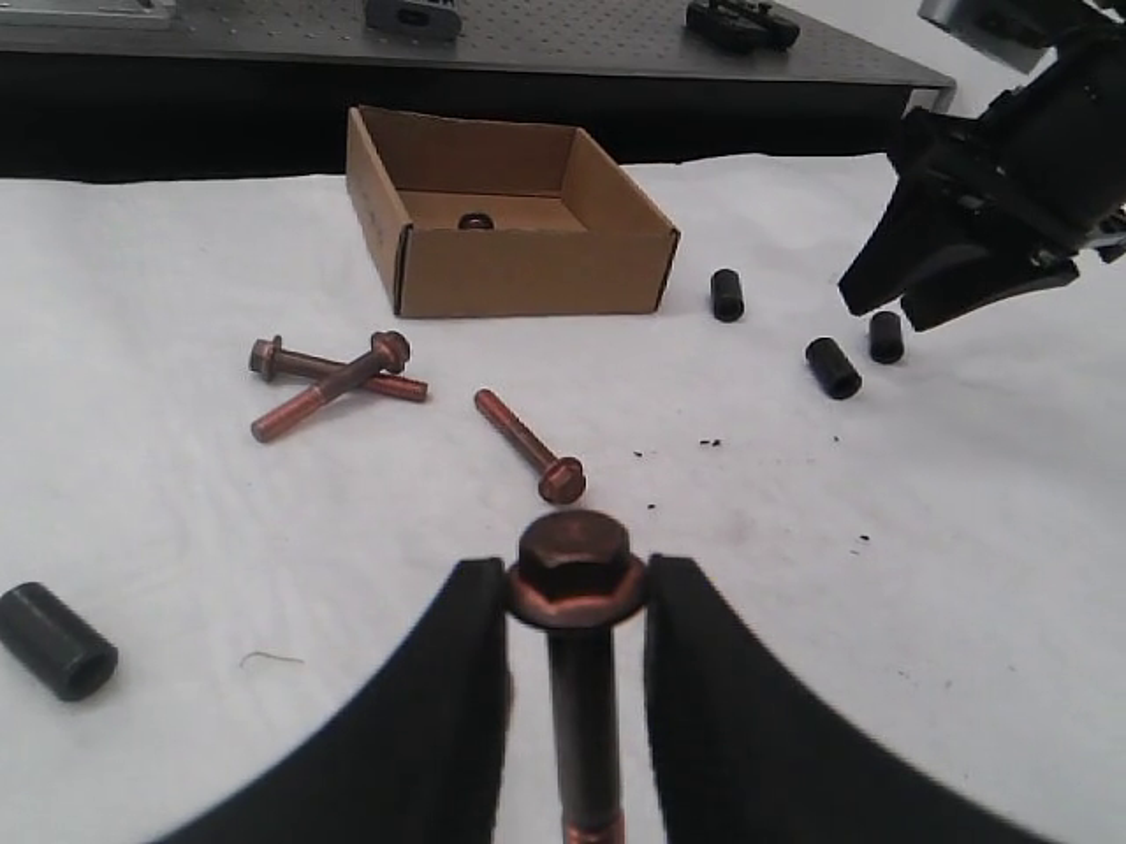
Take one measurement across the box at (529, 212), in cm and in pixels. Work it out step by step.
Actual size ≈ 16.6 cm
Opposite edges: (358, 212), (660, 212)
Apparent size = 660 - 358 = 302 px
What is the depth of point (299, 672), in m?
0.26
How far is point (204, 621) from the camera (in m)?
0.26
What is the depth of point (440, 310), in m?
0.42
